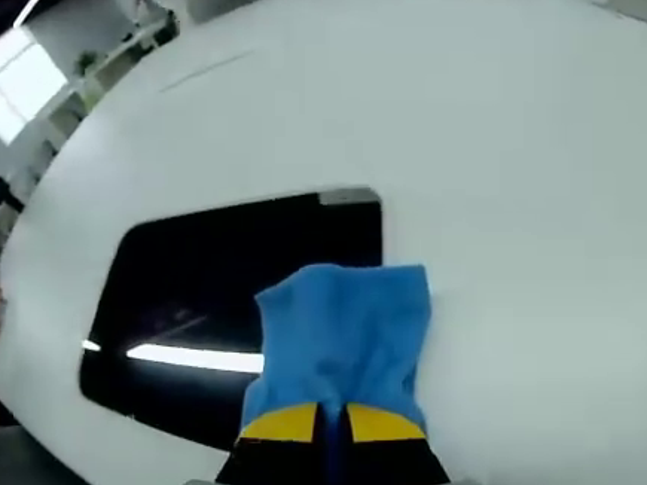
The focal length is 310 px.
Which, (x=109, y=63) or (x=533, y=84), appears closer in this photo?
(x=533, y=84)

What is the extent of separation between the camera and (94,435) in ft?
0.497

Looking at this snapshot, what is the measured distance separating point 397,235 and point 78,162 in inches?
25.40

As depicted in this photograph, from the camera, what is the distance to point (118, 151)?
1.321ft

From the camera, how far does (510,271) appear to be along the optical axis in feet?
0.469

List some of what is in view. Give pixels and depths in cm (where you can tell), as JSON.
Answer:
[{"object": "blue cleaning cloth", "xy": [347, 333], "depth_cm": 11.1}, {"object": "dark mirror", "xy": [195, 296]}]

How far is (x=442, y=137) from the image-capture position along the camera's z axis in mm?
209

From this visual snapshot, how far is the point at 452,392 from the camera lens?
0.121 m

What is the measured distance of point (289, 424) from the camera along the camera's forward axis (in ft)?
0.282

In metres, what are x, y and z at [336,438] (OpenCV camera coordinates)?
(0.005, 0.067, 0.093)

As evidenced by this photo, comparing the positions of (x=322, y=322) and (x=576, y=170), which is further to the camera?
(x=576, y=170)

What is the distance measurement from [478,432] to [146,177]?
1.217ft

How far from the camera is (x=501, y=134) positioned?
0.642 feet

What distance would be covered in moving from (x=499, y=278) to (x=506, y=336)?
0.031 m

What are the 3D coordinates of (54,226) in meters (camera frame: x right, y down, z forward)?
(-0.426, -0.034, 0.362)

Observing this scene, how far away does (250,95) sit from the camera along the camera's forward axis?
0.334 meters

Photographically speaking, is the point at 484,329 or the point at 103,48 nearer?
the point at 484,329

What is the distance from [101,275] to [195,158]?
0.149 meters
